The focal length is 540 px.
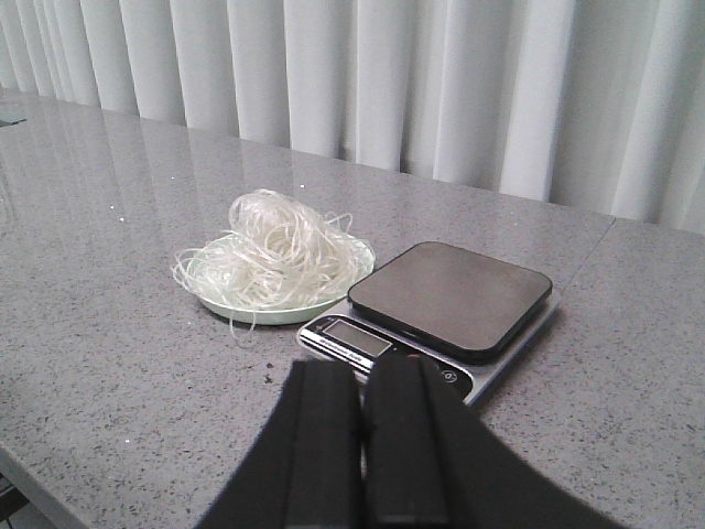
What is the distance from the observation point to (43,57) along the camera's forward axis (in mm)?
1355

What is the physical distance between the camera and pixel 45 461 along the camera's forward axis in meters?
0.350

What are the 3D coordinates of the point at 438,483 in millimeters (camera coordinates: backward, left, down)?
(-75, -12, 32)

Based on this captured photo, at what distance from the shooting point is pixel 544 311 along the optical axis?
46.4cm

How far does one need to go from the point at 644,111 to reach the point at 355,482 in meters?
0.700

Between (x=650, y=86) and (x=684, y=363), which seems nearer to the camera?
(x=684, y=363)

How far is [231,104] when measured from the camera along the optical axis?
1.094 meters

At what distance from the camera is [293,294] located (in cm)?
47.8

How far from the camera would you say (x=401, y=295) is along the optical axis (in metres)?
0.459

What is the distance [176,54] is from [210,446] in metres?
0.916

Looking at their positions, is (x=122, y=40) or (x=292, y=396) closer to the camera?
(x=292, y=396)

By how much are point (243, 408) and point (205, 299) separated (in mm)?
128

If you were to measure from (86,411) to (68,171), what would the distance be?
60.5 cm

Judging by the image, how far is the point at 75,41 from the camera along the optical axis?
4.070 feet

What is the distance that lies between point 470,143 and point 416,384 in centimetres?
75.1

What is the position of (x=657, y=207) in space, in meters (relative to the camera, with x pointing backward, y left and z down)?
(-0.691, -0.389, -0.056)

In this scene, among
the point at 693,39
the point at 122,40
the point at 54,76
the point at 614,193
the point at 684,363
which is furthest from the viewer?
the point at 54,76

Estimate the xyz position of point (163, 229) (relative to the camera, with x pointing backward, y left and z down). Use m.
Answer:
(-0.670, 0.229, -0.027)

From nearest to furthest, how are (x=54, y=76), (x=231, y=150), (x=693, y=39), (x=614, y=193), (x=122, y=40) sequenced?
(x=693, y=39), (x=614, y=193), (x=231, y=150), (x=122, y=40), (x=54, y=76)

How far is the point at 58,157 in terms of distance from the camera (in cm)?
94.8

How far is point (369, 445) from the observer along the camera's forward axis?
0.275 ft

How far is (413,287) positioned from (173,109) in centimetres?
89.3

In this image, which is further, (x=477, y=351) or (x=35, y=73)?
(x=35, y=73)
